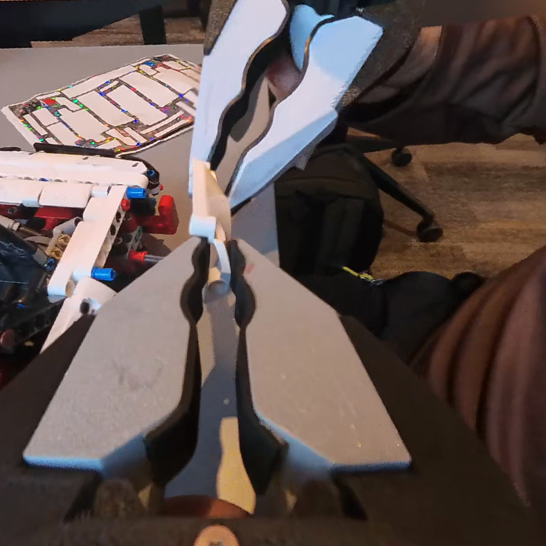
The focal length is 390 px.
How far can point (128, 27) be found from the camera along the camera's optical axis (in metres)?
0.557

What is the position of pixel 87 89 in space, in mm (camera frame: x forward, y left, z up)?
(385, 197, 192)

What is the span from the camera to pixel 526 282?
0.222m

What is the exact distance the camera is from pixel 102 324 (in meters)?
0.087

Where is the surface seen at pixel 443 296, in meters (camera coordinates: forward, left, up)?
(0.322, -0.125, -0.018)

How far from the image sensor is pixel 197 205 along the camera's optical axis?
14.0 centimetres

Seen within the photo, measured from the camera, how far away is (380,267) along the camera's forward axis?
1.187 m

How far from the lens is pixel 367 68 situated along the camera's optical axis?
0.565ft

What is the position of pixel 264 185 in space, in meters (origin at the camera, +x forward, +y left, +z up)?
(0.177, 0.006, 0.039)

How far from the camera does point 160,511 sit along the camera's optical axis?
5.53 inches

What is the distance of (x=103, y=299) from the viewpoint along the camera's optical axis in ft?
0.481

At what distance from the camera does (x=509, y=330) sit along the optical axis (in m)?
0.204
